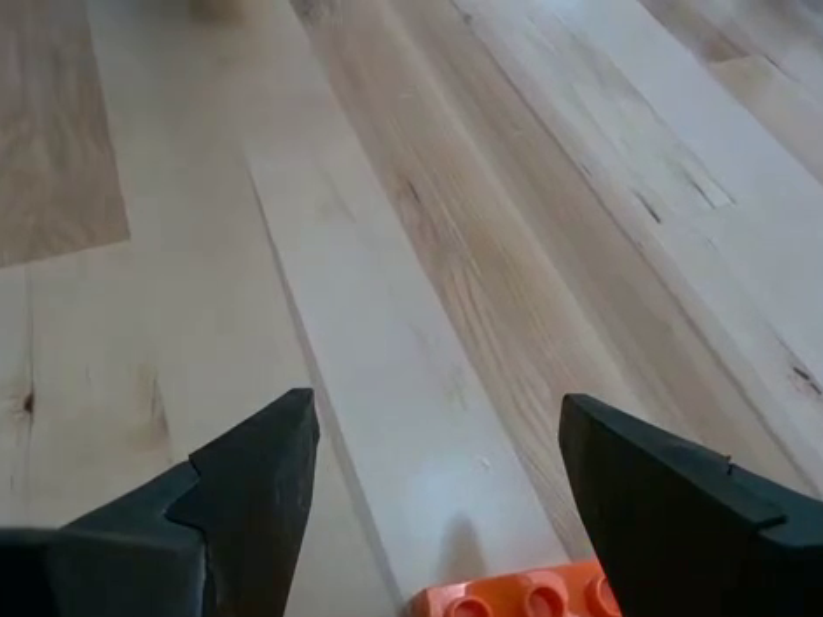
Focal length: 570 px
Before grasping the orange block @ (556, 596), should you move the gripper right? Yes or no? Yes
